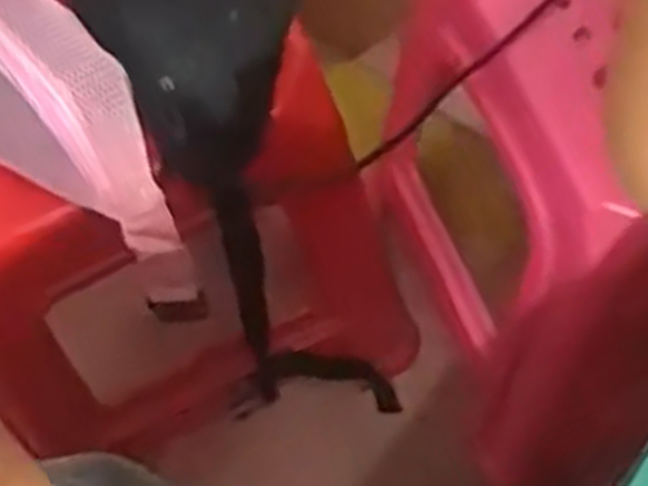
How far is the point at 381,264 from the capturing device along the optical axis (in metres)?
1.14

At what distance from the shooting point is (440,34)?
32.13 inches

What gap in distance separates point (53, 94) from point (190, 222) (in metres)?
0.16

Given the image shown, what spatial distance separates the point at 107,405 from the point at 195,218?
272mm

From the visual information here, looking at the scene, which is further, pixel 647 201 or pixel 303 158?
pixel 303 158

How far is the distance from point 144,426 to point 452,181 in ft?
1.51

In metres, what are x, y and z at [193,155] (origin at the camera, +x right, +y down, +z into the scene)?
(-0.080, -0.054, 0.684)

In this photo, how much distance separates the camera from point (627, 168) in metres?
0.35

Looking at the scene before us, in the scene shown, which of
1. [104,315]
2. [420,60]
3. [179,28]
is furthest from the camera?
[104,315]

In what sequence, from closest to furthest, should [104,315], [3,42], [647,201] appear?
[647,201], [3,42], [104,315]

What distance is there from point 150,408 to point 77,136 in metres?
0.39

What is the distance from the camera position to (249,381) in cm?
95.7

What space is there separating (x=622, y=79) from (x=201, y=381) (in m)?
0.67

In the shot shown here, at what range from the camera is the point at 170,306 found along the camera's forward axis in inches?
29.22

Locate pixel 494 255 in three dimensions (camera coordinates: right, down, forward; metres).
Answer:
(0.193, 0.014, 1.240)

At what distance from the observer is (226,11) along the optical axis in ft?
2.29

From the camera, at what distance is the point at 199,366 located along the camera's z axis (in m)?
0.95

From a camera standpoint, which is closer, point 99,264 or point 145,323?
point 99,264

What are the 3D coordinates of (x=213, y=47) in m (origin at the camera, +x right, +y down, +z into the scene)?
(-0.069, -0.122, 0.693)

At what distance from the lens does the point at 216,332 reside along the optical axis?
94.6 centimetres

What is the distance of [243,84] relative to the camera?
68.6 centimetres

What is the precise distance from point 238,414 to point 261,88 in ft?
1.23

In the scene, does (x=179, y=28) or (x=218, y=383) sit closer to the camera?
(x=179, y=28)
